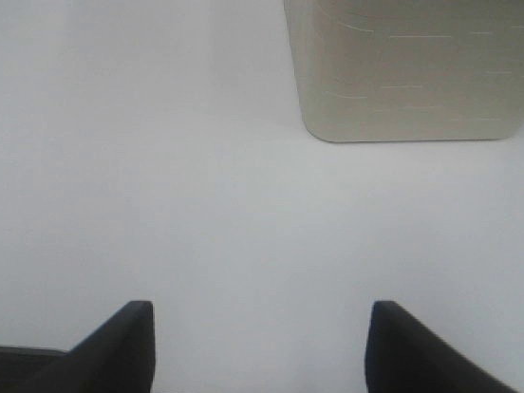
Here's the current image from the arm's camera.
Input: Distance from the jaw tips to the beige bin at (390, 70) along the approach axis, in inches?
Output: 11in.
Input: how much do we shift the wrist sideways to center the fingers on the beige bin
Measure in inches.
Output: Right 4in.
